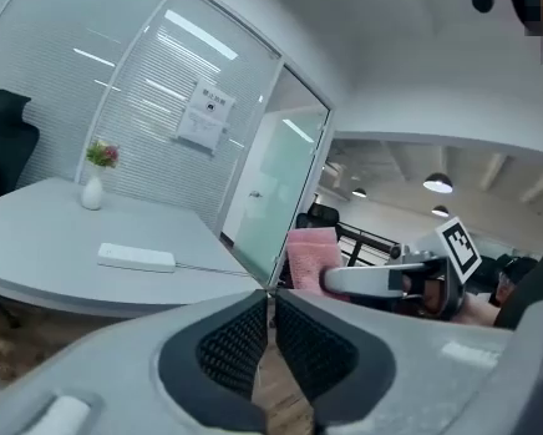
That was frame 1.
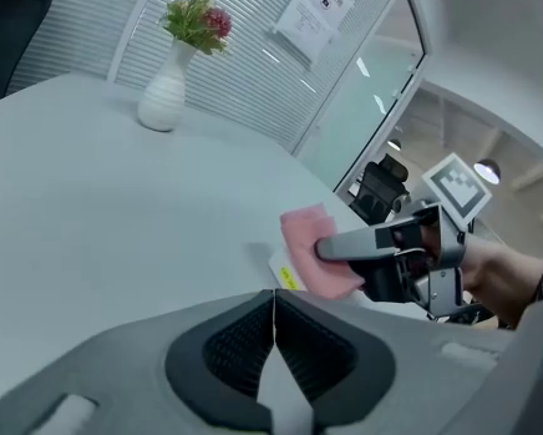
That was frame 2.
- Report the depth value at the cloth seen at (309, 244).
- 0.21 m
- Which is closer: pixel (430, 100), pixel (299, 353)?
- pixel (299, 353)
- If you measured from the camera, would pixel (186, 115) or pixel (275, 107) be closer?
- pixel (186, 115)
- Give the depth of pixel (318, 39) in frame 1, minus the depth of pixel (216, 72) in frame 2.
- 0.96 m
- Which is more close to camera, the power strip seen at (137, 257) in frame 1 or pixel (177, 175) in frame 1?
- the power strip seen at (137, 257) in frame 1
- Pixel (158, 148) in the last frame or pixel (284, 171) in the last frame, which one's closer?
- pixel (158, 148) in the last frame
